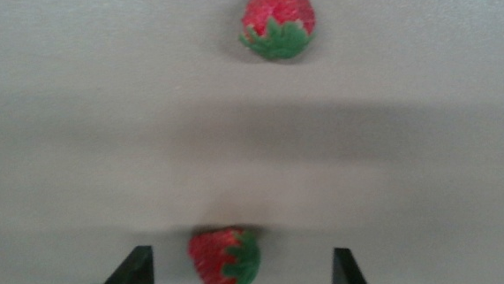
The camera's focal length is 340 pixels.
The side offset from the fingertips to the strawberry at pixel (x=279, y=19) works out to 15 mm right.
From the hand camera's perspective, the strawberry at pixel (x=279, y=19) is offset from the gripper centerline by 107 mm up.
